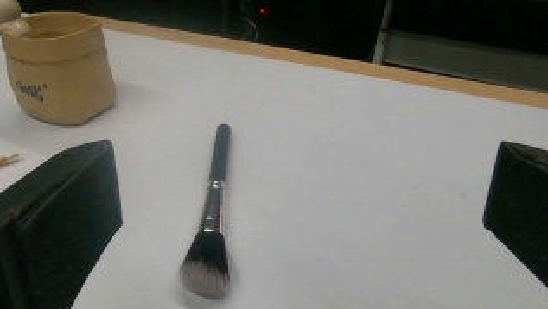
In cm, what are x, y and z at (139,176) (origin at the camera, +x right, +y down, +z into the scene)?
(-9.4, 1.5, 26.0)

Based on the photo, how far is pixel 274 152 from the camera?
0.288m

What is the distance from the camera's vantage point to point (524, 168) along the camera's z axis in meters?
0.080

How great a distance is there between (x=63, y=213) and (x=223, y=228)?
160mm

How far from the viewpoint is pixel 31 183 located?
0.065 metres

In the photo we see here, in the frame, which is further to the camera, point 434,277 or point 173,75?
point 173,75

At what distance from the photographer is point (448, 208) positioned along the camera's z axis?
0.799 ft

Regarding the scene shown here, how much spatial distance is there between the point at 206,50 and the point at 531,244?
43.9cm

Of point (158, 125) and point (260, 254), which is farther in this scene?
point (158, 125)

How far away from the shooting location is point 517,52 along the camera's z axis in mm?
1443

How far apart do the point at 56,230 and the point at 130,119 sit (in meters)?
0.277

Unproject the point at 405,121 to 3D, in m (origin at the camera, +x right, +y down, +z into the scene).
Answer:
(0.116, -0.029, 0.333)

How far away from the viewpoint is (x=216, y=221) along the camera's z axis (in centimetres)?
21.4

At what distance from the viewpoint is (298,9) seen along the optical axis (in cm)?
179.9

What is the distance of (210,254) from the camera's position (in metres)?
0.189

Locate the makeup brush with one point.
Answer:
(213, 208)

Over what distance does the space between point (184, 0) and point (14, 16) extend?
4.261ft

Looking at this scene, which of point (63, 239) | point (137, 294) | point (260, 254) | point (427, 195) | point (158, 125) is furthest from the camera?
point (158, 125)
